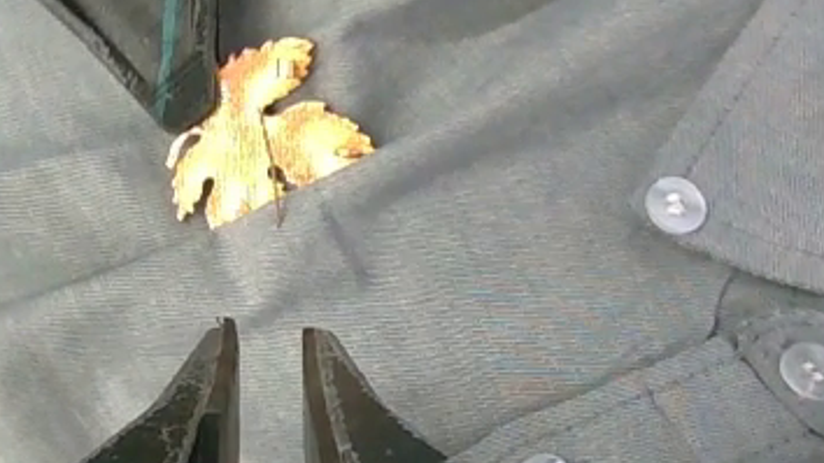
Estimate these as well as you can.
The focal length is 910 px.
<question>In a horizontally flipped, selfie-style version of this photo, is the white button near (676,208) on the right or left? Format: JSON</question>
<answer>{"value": "left"}</answer>
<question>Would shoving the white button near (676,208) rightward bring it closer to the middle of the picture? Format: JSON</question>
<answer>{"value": "no"}</answer>
